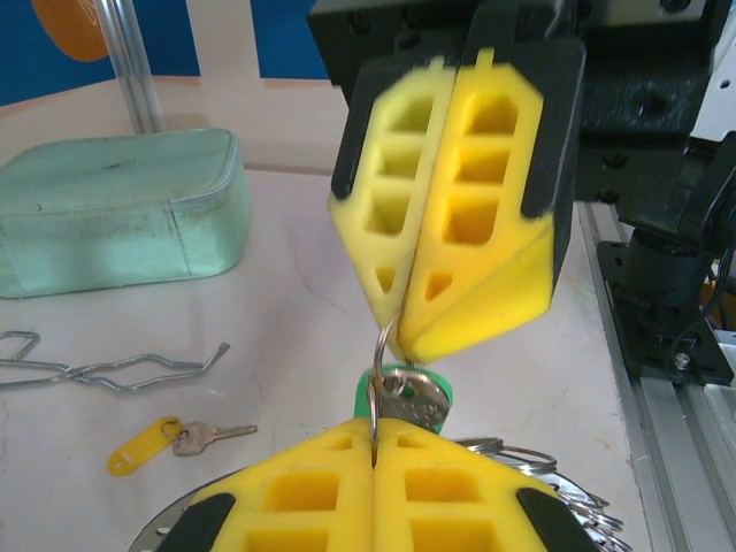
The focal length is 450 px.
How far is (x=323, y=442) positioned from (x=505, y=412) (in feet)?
0.862

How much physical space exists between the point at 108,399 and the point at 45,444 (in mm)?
45

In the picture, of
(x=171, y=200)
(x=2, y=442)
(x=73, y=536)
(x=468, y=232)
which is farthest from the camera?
(x=171, y=200)

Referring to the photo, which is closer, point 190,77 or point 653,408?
point 653,408

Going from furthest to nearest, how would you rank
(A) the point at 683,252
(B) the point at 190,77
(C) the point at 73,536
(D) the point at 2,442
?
(B) the point at 190,77 > (A) the point at 683,252 > (D) the point at 2,442 > (C) the point at 73,536

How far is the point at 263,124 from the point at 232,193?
348 millimetres

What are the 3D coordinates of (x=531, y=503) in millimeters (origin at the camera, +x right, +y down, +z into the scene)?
(22, 31, 61)

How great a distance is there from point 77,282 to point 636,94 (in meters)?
0.482

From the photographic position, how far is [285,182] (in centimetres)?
68.4

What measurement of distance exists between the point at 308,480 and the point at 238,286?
15.68 inches

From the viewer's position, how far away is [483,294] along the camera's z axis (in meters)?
0.090

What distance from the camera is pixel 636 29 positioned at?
0.107 metres

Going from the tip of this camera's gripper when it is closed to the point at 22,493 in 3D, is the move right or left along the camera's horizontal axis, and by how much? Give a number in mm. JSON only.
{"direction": "left", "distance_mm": 210}

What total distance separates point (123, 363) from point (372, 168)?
1.102 ft

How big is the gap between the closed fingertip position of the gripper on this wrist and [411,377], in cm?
1.5

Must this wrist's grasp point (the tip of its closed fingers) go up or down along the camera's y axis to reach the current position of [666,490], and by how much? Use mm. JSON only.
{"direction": "down", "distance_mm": 92}

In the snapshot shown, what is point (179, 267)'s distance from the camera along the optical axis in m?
0.450

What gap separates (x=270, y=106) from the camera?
750 millimetres

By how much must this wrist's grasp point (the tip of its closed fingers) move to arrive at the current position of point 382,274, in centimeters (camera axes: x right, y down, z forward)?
(0.1, -3.5, 0.5)

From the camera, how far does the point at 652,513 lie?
9.90 inches

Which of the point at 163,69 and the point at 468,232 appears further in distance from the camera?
the point at 163,69

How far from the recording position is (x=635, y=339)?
35.9cm

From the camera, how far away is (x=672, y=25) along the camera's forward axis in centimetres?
10.4

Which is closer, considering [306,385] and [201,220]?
[306,385]

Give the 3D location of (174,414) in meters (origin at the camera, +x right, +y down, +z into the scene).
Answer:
(-0.137, 0.098, 0.317)

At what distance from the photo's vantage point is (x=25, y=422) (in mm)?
313

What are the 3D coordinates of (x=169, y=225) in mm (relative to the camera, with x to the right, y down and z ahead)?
(-188, -47, 426)
